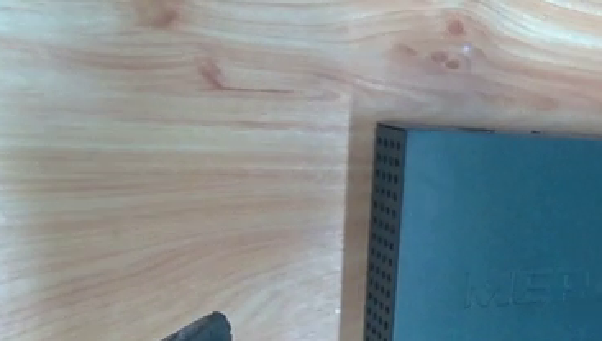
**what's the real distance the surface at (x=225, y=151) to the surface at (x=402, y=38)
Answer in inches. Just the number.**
2.5

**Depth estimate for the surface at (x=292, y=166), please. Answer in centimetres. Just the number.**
22.0

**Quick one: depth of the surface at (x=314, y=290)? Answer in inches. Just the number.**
8.9

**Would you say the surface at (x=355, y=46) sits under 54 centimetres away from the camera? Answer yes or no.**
Yes.

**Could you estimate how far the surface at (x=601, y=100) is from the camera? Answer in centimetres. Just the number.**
24.7

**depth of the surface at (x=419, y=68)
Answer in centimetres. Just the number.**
22.7

